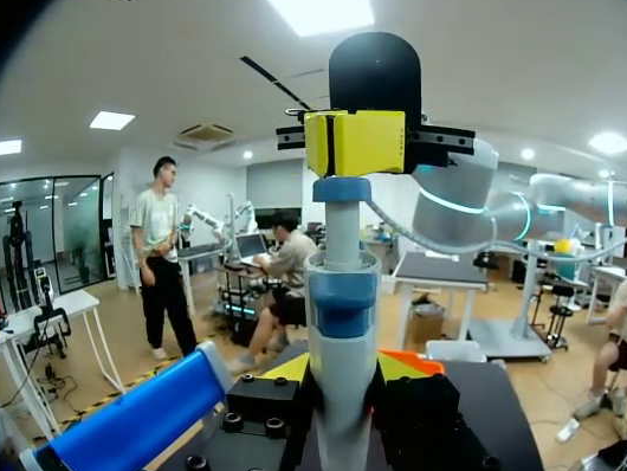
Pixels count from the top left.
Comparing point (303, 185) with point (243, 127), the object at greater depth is point (303, 185).
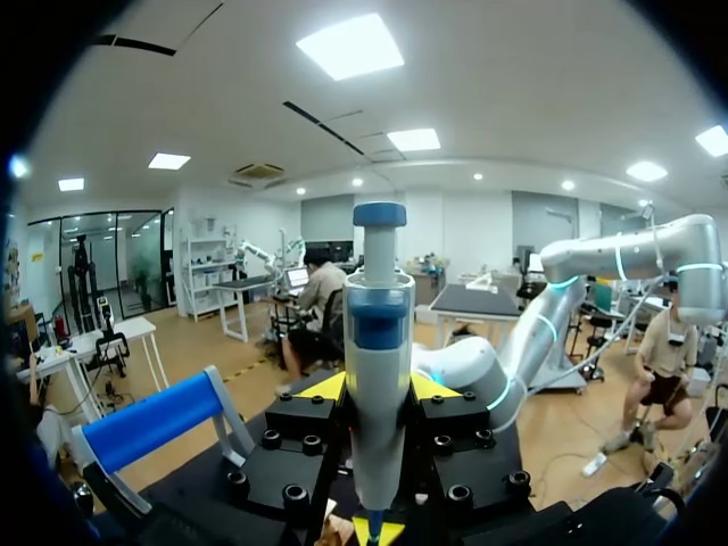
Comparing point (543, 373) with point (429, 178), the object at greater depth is point (429, 178).
